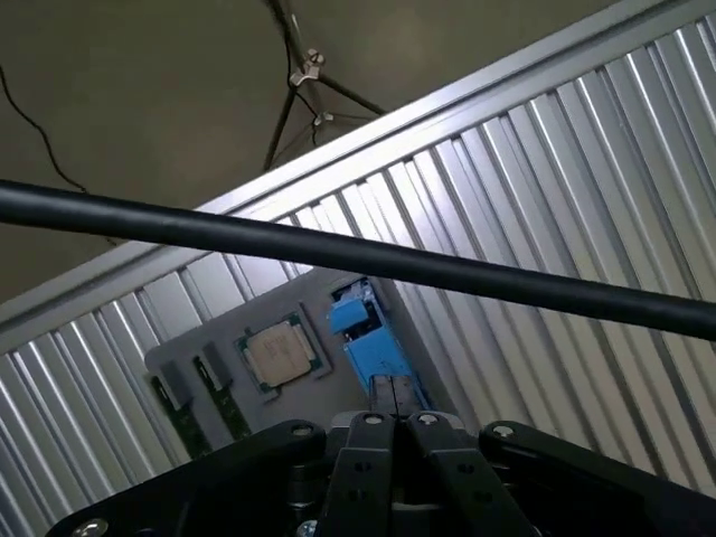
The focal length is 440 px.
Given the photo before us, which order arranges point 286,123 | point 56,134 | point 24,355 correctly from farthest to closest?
point 56,134
point 286,123
point 24,355

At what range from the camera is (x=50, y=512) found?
1.214 feet

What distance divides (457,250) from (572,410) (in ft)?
0.525

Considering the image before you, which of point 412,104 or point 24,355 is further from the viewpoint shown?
point 24,355

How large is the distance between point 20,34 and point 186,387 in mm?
1379

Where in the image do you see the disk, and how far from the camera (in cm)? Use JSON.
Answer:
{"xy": [364, 337], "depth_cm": 18.5}

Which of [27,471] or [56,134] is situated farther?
[56,134]

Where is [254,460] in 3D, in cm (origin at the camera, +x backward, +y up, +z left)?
(-9.3, -4.0, 2.2)

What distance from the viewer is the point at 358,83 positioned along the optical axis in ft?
3.847

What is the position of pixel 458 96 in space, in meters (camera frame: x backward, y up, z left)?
(-0.336, 0.135, -0.077)

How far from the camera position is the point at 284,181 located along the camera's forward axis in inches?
13.56

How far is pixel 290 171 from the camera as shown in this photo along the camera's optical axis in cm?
34.4

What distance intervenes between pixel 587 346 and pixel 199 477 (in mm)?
339

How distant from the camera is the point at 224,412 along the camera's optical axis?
343mm

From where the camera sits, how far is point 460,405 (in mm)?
353

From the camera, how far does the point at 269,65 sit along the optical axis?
1.172 metres

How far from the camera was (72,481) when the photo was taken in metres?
0.367

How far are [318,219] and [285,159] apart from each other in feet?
2.682
